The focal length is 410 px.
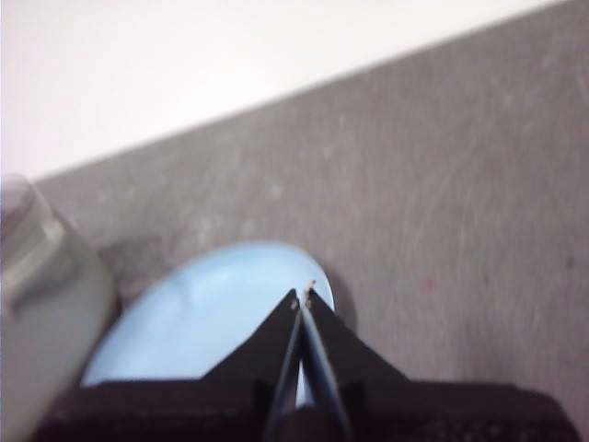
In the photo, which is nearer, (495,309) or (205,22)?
(495,309)

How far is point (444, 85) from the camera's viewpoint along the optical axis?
556mm

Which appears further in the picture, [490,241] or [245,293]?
[245,293]

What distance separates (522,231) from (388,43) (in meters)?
0.500

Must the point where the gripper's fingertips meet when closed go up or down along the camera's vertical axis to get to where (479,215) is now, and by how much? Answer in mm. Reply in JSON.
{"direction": "up", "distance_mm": 29}

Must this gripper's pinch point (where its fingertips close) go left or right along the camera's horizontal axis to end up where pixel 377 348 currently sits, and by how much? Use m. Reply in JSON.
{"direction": "right", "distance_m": 0.050}

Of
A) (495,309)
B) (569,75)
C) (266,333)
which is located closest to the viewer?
(266,333)

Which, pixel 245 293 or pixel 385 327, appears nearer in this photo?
pixel 385 327

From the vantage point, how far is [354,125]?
22.05 inches

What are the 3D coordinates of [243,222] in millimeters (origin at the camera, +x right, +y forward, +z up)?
(-66, 466, -3)

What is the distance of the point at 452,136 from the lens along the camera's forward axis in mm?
447

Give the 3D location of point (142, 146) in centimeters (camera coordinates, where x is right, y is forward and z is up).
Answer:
(-32.5, 84.6, 14.8)

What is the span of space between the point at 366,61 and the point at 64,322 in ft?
2.012

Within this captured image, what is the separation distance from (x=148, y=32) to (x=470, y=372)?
0.743 meters

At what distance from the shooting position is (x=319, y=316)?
108 mm

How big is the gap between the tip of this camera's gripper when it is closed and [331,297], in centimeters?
16.3

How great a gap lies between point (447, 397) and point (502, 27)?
0.733m

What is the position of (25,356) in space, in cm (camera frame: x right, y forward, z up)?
(-19.4, 29.1, -9.6)

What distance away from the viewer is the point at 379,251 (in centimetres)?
34.7

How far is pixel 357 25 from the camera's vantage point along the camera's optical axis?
0.691 m

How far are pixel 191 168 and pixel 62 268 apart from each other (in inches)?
14.05

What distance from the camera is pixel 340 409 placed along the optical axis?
0.240ft

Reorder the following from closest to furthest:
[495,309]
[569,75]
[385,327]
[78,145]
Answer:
[495,309] < [385,327] < [569,75] < [78,145]

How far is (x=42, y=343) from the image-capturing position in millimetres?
301

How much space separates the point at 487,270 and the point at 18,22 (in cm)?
87.6

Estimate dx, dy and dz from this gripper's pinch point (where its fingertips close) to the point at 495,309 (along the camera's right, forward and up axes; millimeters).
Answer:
(124, 132, -32)

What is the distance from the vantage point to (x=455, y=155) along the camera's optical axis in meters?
0.418
